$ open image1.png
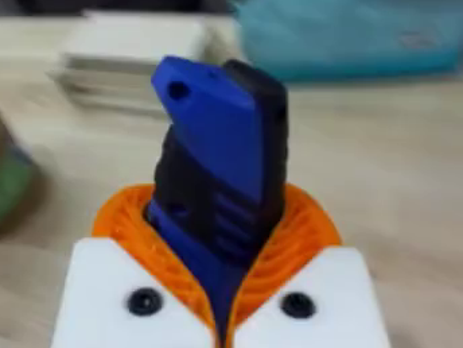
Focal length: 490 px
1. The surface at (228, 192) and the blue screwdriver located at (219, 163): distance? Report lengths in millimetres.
Close to 10 mm.
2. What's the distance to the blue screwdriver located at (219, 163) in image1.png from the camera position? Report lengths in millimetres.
It's 164 mm away.
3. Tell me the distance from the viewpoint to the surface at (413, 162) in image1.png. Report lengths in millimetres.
I'd estimate 484 mm.
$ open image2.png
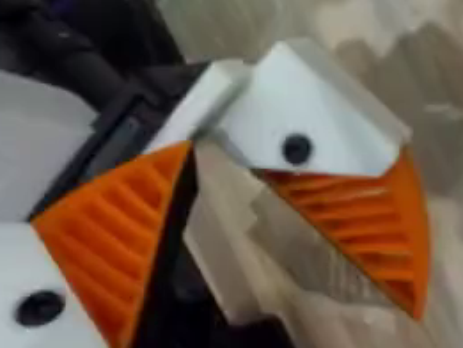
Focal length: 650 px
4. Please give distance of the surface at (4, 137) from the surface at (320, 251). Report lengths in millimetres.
Roughly 247 mm.
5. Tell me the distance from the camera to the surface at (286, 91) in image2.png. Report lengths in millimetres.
Somewhere near 196 mm.
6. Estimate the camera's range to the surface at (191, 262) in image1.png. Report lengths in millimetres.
Somewhere near 169 mm.
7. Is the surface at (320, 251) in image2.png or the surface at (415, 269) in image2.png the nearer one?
Closer: the surface at (415, 269) in image2.png
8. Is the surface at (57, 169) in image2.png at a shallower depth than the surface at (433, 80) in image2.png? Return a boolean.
true
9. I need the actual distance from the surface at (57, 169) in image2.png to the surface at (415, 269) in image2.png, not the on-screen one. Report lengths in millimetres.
118 mm
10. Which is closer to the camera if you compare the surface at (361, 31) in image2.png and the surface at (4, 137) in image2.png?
The surface at (4, 137) in image2.png, by the look of it.
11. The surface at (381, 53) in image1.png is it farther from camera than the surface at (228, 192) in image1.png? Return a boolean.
true
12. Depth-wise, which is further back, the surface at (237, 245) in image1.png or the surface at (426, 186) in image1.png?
The farther one is the surface at (426, 186) in image1.png.
